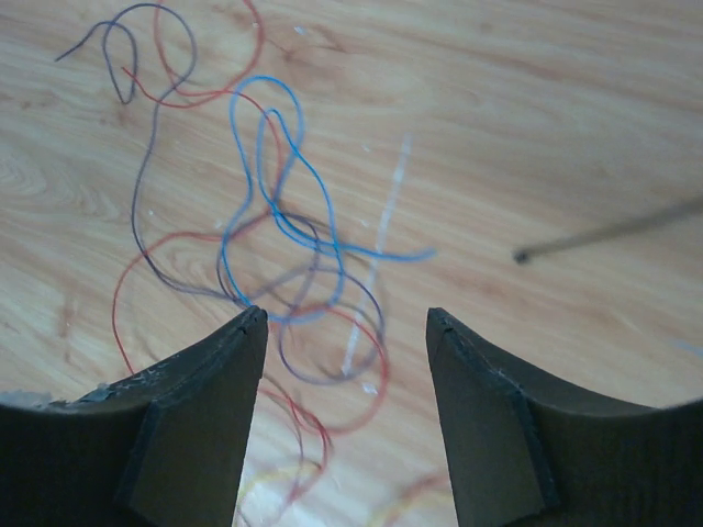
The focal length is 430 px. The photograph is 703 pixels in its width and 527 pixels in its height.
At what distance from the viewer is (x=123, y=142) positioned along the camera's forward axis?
14.27 inches

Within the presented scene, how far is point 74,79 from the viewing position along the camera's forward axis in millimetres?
387

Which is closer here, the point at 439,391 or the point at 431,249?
the point at 439,391

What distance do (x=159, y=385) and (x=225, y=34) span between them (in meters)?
0.34

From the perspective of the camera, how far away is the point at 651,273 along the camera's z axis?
242 millimetres

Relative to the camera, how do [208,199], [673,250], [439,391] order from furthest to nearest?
[208,199] > [673,250] > [439,391]

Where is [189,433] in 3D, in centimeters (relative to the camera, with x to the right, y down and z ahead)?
(-2.9, 3.2, 7.8)

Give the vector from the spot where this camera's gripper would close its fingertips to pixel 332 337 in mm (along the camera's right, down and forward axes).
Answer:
(-5, 33, 142)

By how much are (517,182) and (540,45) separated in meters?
0.09

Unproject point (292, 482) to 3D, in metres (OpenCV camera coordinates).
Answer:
(-0.038, 0.150, 0.287)

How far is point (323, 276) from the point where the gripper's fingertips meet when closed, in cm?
14.9

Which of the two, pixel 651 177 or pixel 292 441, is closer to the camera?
pixel 651 177

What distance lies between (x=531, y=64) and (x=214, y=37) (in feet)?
0.81

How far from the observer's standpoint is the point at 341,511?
276 millimetres

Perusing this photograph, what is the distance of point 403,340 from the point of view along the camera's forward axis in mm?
277

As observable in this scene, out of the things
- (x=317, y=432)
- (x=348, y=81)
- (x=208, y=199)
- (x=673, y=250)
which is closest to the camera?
(x=673, y=250)

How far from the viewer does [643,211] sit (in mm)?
247

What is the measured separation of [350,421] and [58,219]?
12.14 inches

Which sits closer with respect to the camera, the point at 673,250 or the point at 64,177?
the point at 673,250

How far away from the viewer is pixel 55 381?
0.35 metres

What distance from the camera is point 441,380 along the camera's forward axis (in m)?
0.13

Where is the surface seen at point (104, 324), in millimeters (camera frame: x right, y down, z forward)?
(-199, 52, 346)

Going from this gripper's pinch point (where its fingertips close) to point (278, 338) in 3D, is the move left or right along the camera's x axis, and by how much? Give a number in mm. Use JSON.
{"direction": "left", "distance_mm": 43}

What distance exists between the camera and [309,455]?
0.938ft

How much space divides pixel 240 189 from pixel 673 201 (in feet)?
0.93

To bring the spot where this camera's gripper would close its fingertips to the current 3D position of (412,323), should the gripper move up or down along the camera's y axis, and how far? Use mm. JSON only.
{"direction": "down", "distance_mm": 21}

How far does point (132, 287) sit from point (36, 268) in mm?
107
